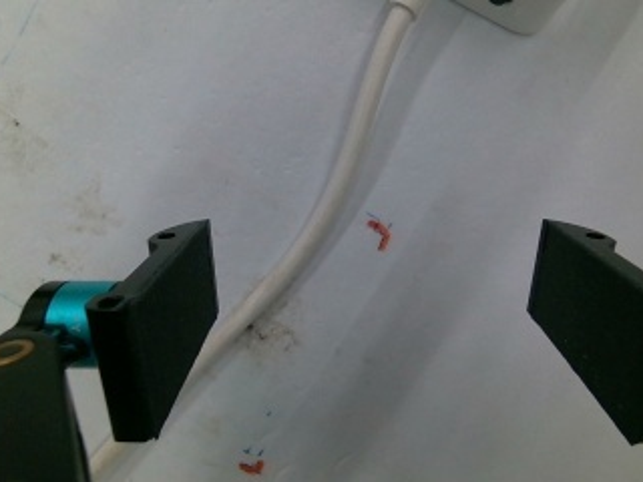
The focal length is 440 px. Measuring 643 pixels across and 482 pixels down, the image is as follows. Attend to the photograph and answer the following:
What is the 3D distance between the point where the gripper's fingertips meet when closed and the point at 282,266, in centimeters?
5.0

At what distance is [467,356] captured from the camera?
15.2 cm

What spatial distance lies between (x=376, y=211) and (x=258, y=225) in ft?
0.140

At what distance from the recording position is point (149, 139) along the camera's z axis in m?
0.162

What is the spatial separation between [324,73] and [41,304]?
115 mm

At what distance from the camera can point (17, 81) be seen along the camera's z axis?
0.166 metres

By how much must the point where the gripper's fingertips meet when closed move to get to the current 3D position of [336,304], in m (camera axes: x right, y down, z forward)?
(-0.008, 0.015, 0.043)

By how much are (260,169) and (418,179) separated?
0.057 meters

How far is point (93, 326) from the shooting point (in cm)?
7.1

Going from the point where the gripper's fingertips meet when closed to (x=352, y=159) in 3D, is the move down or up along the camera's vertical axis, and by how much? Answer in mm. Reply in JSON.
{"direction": "up", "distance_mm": 35}

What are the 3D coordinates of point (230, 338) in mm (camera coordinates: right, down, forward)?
(-33, 35, 158)

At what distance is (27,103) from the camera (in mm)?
166

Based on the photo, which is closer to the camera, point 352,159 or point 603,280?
point 603,280

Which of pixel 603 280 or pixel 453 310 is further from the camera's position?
pixel 453 310

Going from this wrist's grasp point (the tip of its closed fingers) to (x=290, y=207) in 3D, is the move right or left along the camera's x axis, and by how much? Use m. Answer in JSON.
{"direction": "left", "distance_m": 0.024}

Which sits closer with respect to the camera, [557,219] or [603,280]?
[603,280]

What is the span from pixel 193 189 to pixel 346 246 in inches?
2.33

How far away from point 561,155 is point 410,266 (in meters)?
0.064

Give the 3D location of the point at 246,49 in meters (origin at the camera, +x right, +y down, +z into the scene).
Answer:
(-0.027, -0.069, 0.157)

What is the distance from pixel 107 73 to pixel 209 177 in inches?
2.16

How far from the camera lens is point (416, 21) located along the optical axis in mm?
151

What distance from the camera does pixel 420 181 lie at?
0.500 ft

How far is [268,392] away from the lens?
0.159 m

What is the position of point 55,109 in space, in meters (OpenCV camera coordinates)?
(-0.099, -0.049, 0.165)

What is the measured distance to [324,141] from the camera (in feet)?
0.509
